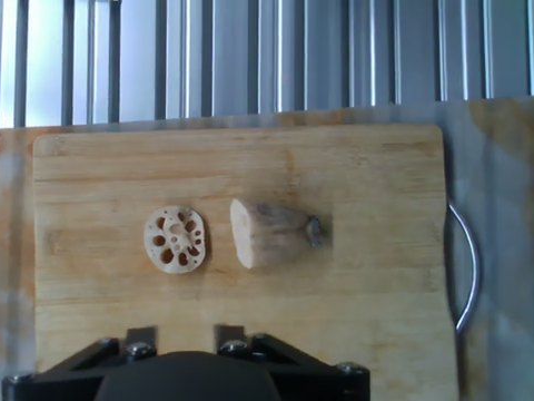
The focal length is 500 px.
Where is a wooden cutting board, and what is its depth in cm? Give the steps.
Pixel: (353, 302)
Opposite edges: (36, 268), (442, 262)
Size in the image = √((442 − 36)² + (268 − 262)²) = 406 px
True size ≈ 32.8 cm
Distance = focal length × true size ÷ size in the image = 500 × 32.8 ÷ 406 = 40.4 cm
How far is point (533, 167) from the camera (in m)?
0.428
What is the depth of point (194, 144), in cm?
41.3
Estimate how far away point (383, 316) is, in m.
0.405
